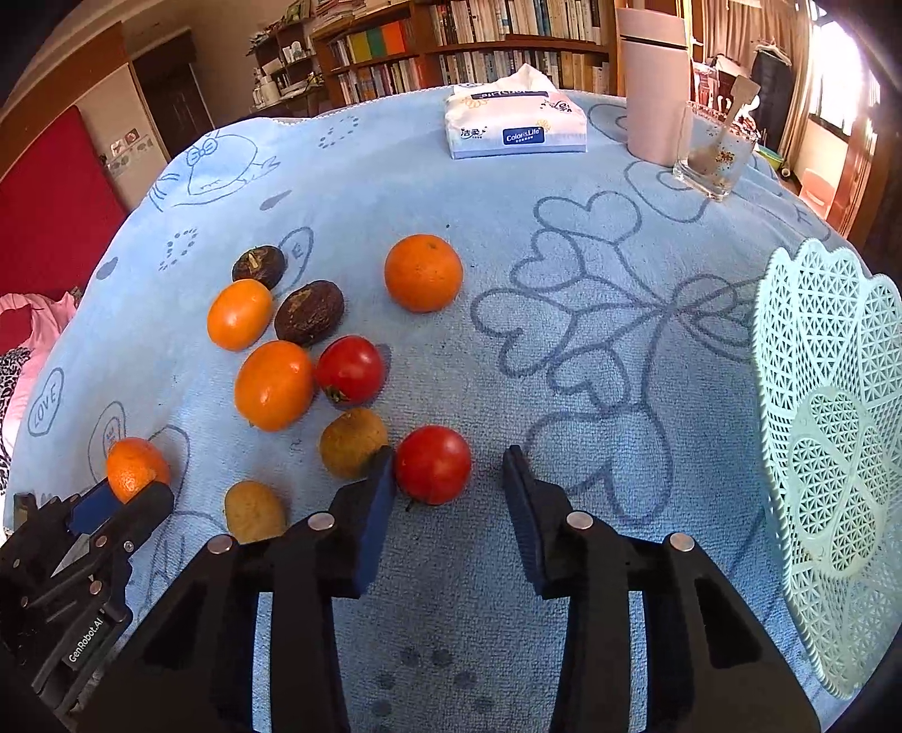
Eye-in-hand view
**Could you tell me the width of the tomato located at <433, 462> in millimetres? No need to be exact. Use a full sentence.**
Measured across, the tomato located at <433, 462> comes to 26 mm.

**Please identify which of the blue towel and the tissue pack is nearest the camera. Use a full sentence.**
Of the tissue pack and the blue towel, the one nearer the lens is the blue towel.

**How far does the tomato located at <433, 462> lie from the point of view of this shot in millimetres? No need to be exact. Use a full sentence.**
The tomato located at <433, 462> appears at a camera distance of 110 mm.

